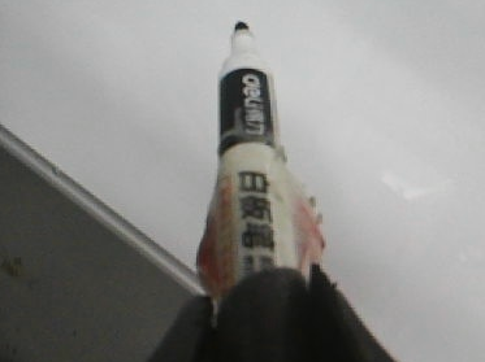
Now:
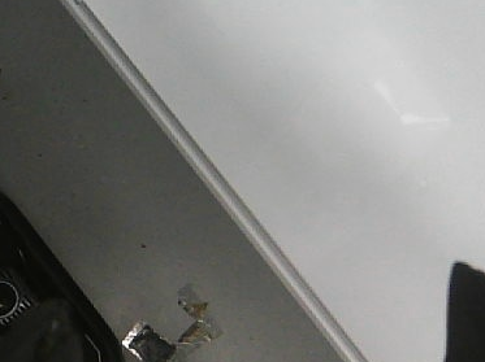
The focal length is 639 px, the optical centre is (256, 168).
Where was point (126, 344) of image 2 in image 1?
out of view
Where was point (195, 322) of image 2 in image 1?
out of view
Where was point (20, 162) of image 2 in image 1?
[57, 346]
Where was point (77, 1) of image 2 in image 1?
[56, 174]
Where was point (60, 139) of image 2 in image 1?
[91, 312]
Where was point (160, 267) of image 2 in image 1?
out of view
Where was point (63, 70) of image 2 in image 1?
[79, 245]
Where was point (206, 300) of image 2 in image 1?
out of view
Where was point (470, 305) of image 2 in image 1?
on the gripper
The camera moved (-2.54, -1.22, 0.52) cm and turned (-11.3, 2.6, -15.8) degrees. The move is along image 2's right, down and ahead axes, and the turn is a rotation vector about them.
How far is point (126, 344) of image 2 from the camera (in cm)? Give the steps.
Same point in image 1: out of view, so can't triangulate
Depth by eye ≈ 105.6 cm
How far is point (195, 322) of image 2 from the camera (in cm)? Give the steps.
Same point in image 1: out of view, so can't triangulate
Depth by eye ≈ 107.5 cm
